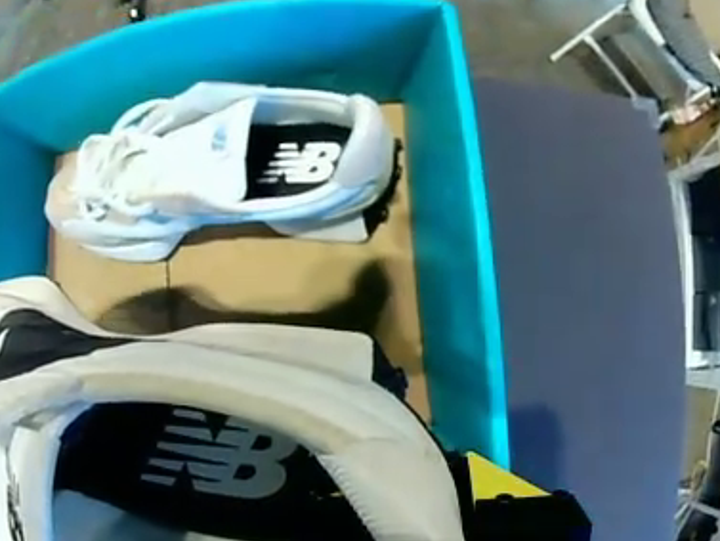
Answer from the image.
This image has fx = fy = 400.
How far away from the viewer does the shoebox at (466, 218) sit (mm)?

204 millimeters

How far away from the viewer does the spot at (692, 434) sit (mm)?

1138 millimeters

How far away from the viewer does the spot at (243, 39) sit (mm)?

230 millimeters

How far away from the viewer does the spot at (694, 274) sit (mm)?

1072 millimeters

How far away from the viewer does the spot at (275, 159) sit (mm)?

285 millimeters

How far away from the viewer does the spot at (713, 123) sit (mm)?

1016 millimeters

